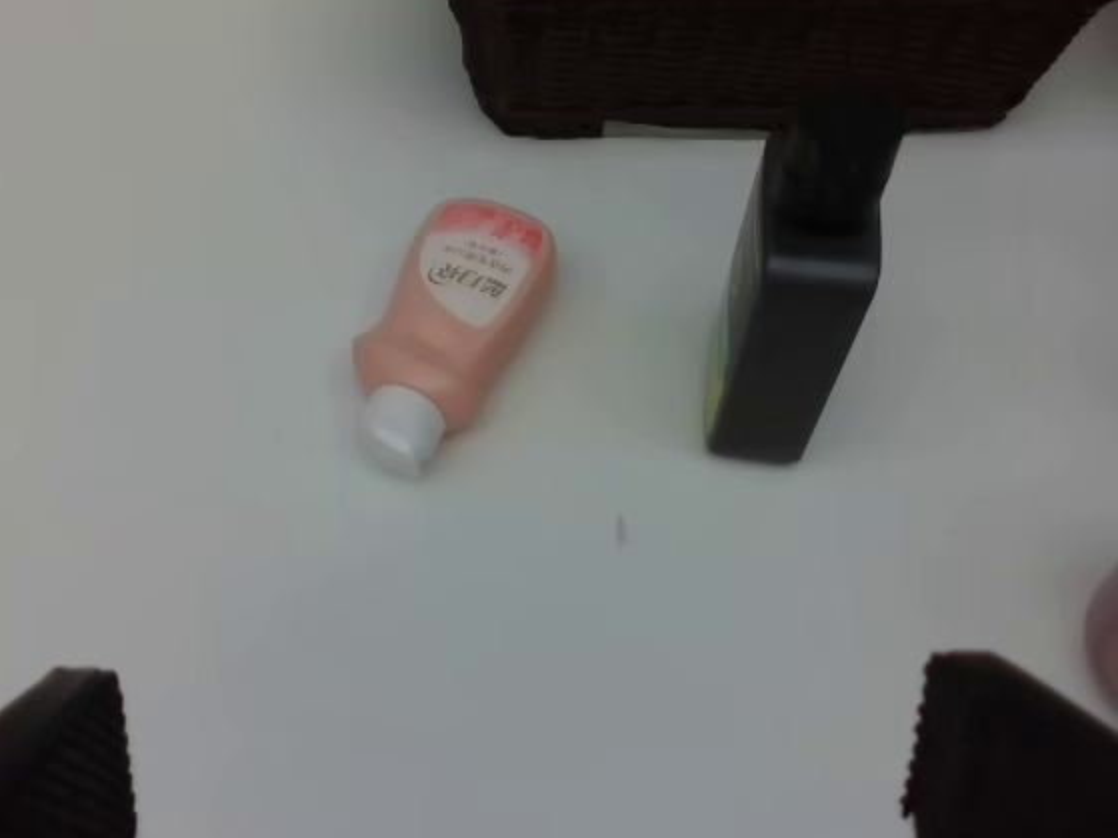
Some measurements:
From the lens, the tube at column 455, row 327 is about 42.7 cm away.
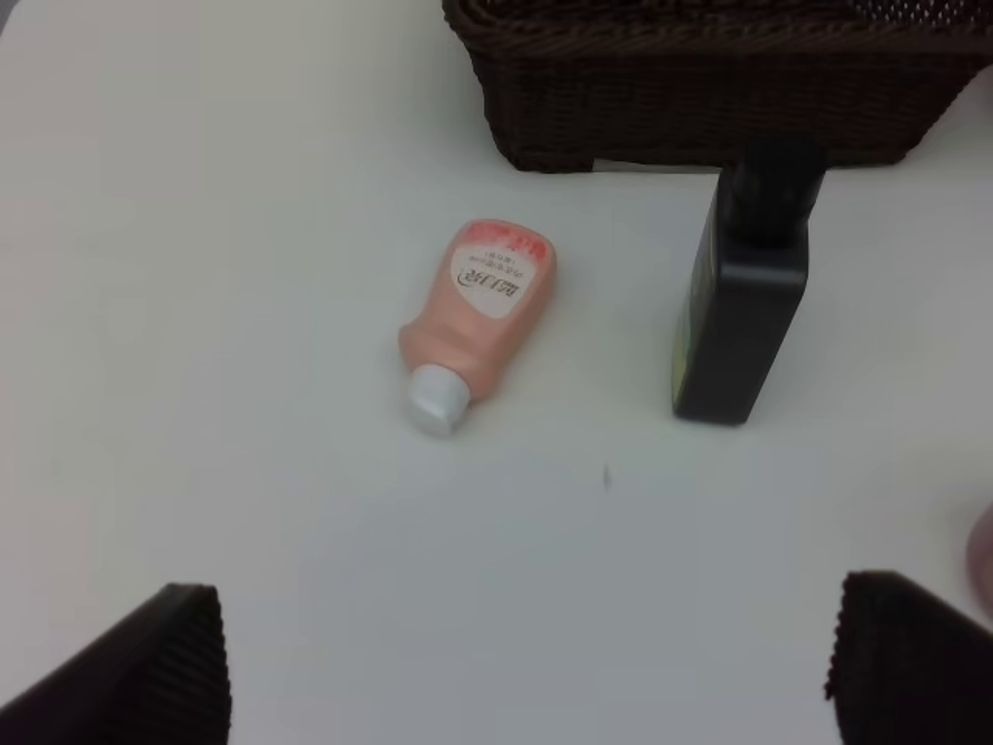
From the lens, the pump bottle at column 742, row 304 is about 35.6 cm away.
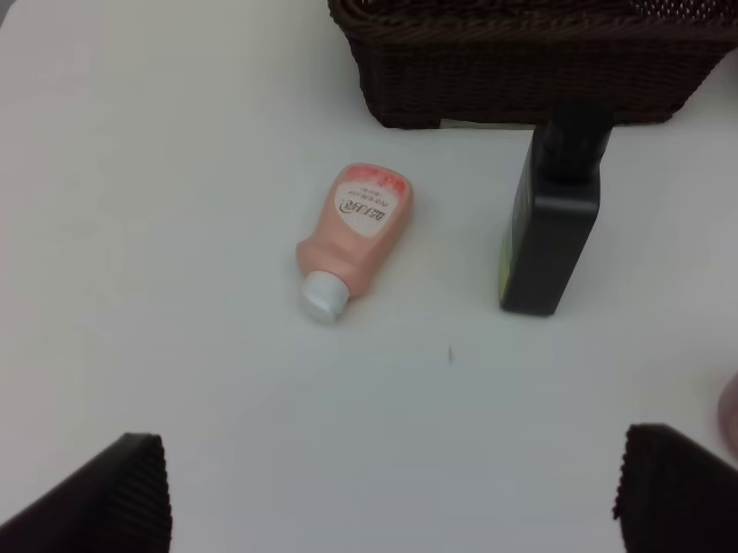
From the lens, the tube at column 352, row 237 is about 42.7 cm away.
